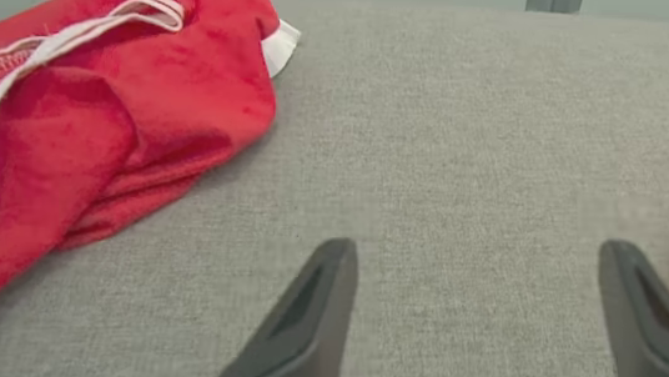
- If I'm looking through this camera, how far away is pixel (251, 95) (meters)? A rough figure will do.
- 0.29 m.
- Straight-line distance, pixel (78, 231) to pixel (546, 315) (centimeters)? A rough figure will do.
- 18 cm.
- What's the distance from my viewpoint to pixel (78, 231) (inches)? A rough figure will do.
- 10 in.
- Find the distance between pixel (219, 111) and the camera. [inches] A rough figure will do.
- 10 in.
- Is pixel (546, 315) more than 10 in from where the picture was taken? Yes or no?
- No.
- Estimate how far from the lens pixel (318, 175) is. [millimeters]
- 275 mm.
